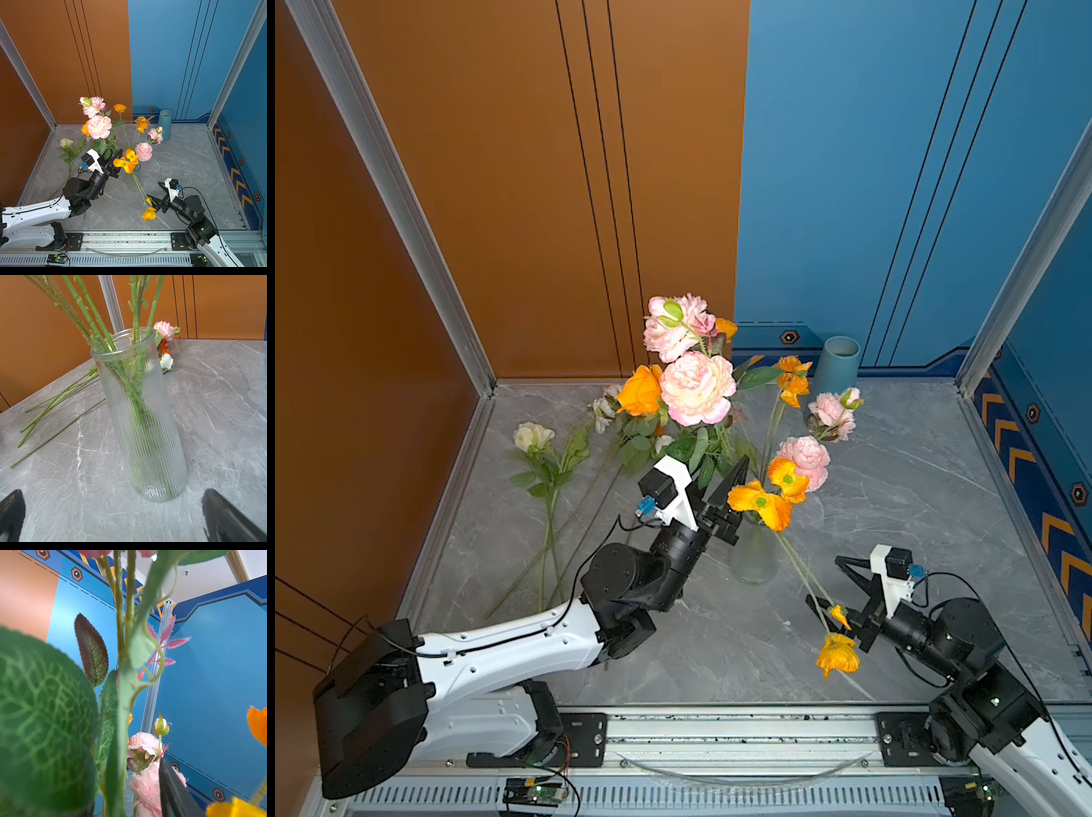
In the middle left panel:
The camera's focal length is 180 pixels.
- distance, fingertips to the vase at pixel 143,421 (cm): 10.6
